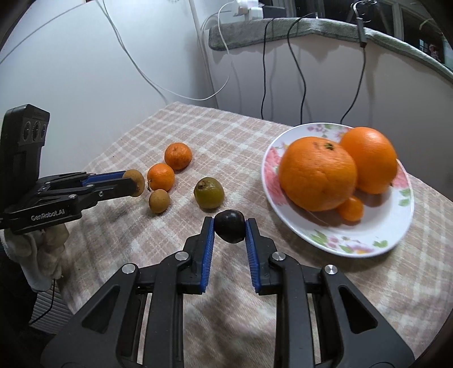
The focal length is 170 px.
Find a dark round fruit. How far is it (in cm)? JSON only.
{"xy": [229, 225], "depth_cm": 11.2}
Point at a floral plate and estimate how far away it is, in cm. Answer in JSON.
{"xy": [365, 243], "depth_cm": 9.9}
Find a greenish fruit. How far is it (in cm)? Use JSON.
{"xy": [208, 192], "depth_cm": 17.1}
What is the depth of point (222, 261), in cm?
14.4
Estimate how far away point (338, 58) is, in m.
0.245
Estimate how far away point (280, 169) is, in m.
0.145
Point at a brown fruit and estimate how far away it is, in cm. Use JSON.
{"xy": [136, 181], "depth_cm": 16.4}
